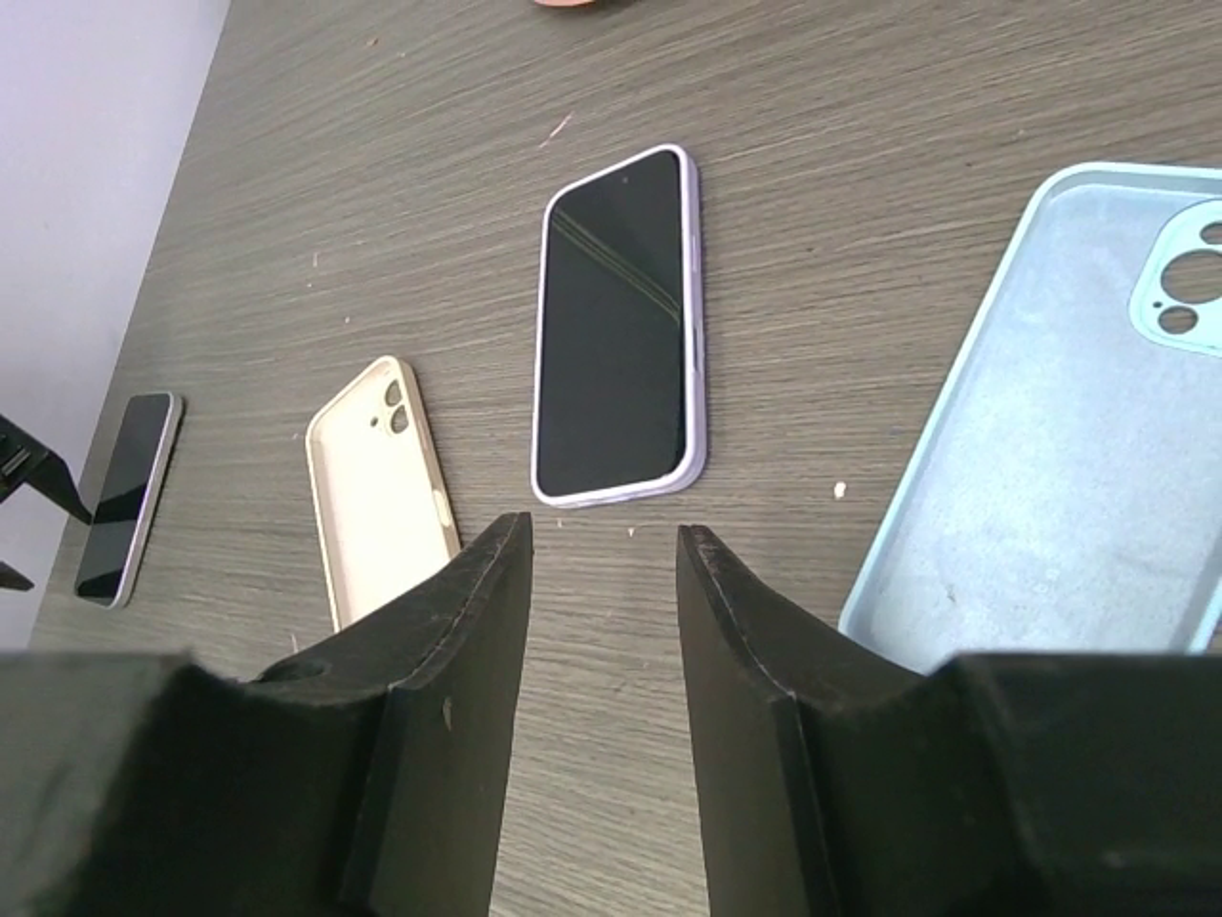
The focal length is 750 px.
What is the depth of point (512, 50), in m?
0.41
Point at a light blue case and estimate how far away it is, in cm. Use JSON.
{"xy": [1054, 520], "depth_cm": 20.6}
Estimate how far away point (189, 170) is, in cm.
61.3
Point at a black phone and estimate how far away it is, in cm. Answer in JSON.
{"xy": [138, 467], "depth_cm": 49.9}
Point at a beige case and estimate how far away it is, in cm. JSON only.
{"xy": [388, 533], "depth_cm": 35.7}
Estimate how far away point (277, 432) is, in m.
0.43
